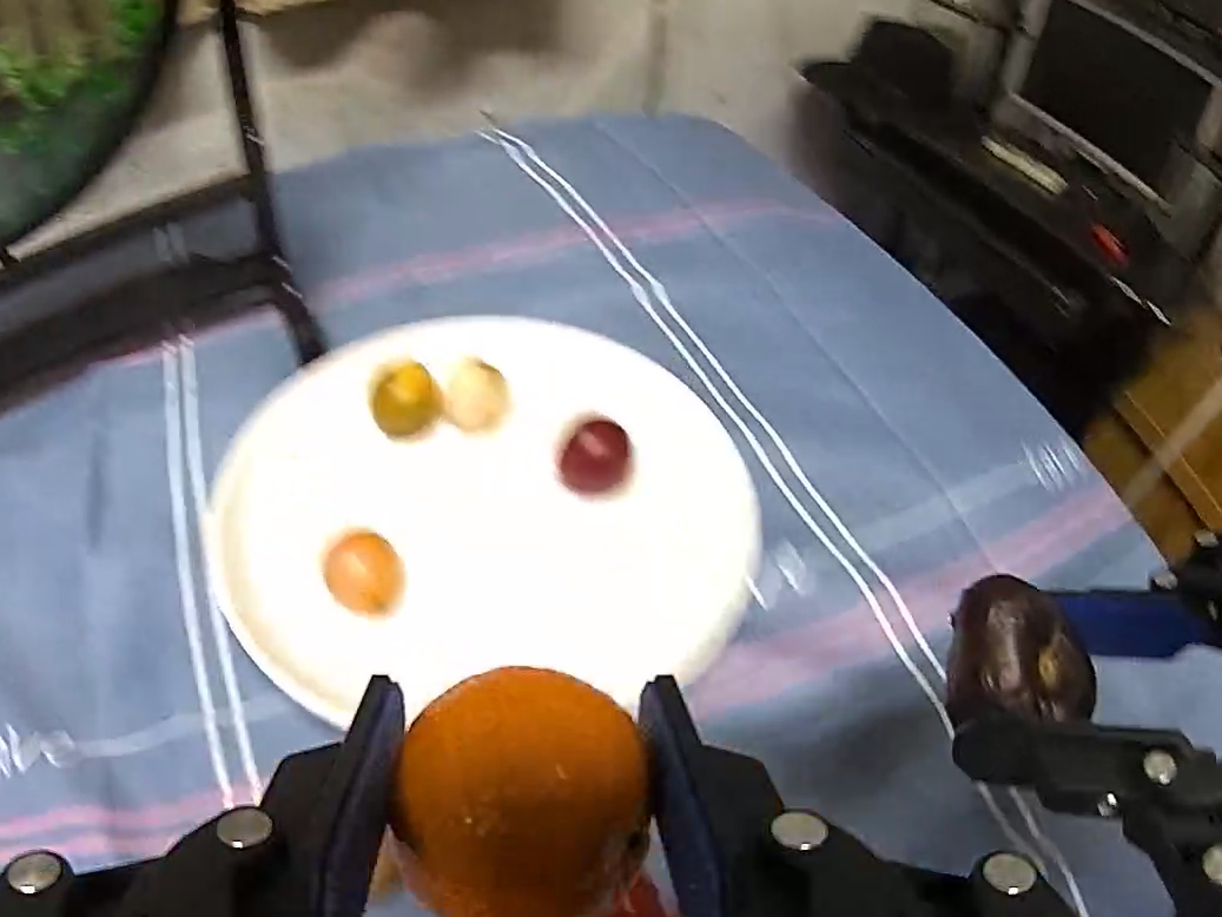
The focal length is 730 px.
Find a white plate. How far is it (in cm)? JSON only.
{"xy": [626, 586], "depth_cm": 33.4}
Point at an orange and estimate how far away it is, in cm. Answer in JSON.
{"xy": [521, 778], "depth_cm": 9.5}
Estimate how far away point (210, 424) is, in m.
0.410
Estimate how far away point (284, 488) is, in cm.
35.7
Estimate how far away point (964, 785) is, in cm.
26.9
